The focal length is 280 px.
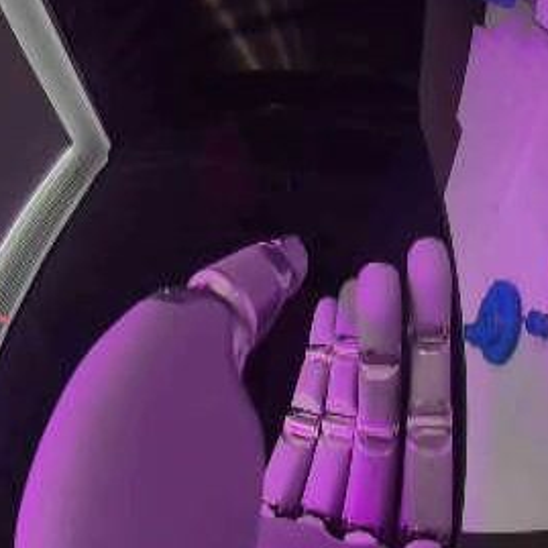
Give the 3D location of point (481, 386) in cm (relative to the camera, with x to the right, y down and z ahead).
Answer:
(20.8, 7.5, 21.9)

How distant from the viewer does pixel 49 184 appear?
117.4cm

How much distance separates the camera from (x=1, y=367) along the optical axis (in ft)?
2.72

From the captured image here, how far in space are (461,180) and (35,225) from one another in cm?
166.0

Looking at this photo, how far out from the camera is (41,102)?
1112 millimetres

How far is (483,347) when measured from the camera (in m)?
0.21

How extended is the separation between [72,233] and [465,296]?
1.52m

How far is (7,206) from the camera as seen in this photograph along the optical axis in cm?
97.6

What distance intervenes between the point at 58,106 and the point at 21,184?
431 mm

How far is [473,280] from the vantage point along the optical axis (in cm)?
27.6

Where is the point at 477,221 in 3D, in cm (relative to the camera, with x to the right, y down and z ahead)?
(23.4, -6.0, 27.4)

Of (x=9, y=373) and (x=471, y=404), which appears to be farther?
(x=9, y=373)

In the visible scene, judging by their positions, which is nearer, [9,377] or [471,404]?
[471,404]

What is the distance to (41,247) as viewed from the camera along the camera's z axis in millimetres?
1117

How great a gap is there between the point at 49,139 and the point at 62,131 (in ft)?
0.29

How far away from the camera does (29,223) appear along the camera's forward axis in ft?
3.50

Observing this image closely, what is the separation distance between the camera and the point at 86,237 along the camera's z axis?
1087 mm

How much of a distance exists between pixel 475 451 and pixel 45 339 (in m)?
1.28

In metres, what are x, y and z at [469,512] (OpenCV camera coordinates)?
(0.192, 0.162, 0.178)

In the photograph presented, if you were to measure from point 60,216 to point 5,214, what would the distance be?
30.9 centimetres
